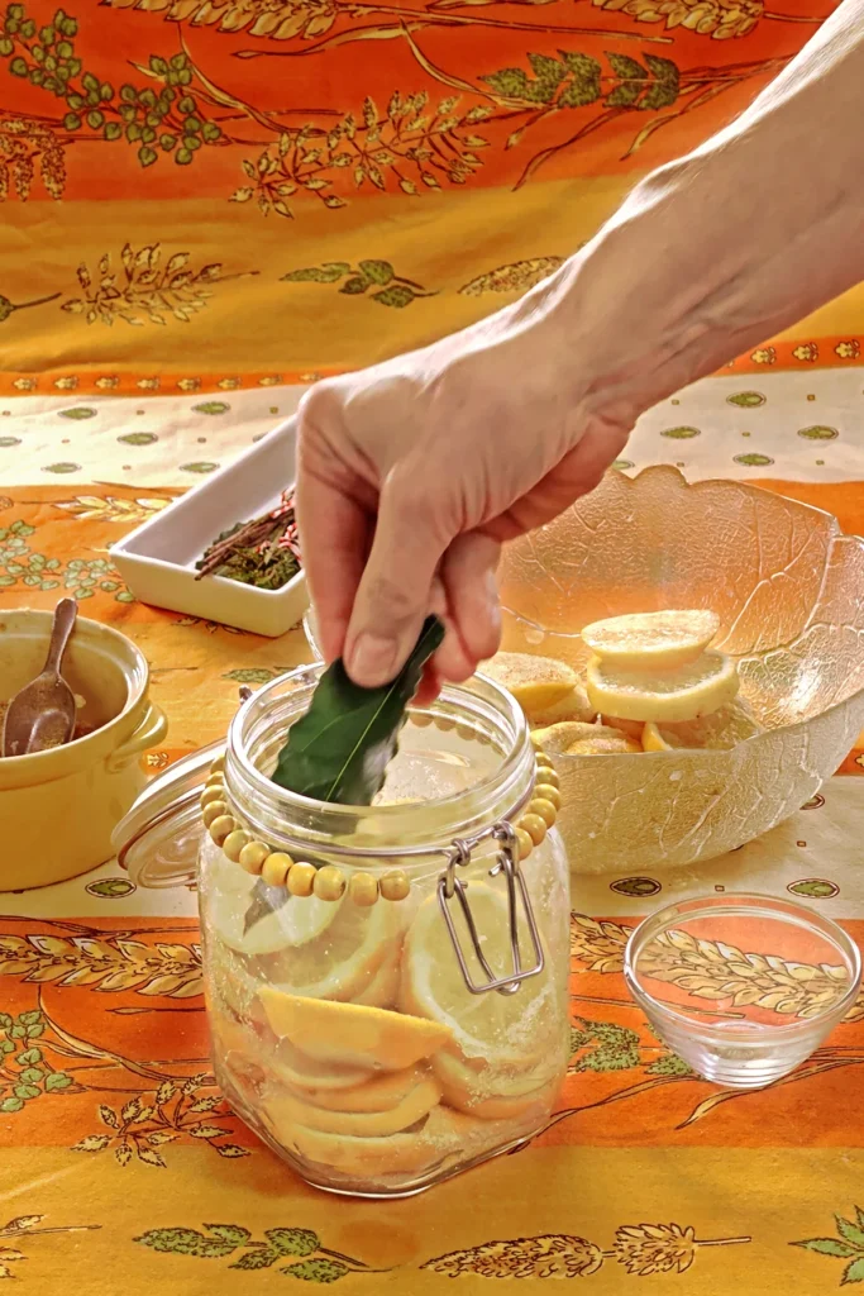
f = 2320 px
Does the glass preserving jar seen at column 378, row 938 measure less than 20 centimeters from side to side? yes
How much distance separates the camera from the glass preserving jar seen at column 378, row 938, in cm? 66
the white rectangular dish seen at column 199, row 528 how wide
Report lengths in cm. 10
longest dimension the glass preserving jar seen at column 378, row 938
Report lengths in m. 0.15
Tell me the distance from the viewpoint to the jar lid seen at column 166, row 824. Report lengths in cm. 75
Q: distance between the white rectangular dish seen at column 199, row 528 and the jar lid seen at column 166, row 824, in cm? 36
